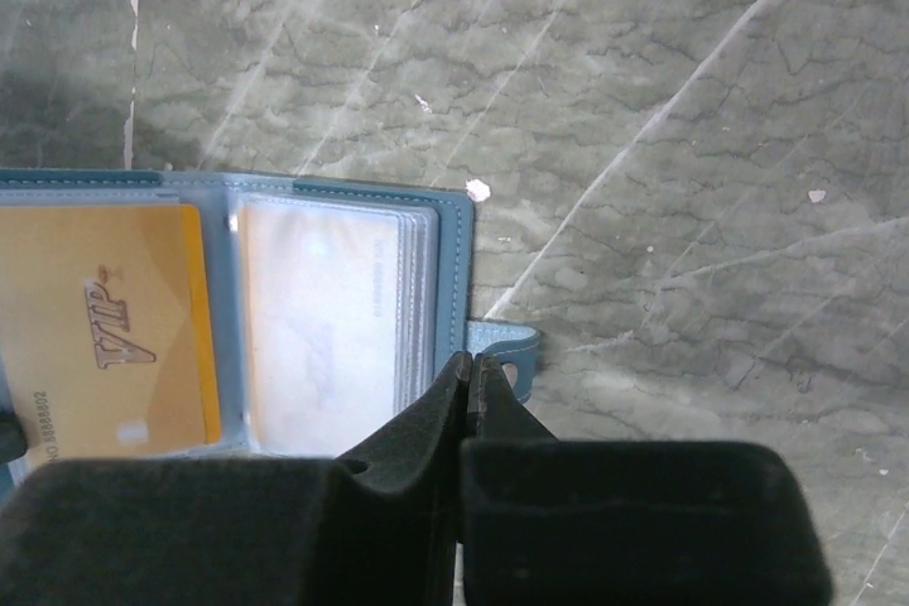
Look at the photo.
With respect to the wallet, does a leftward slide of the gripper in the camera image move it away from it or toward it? toward it
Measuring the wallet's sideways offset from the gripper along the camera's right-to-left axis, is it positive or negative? positive
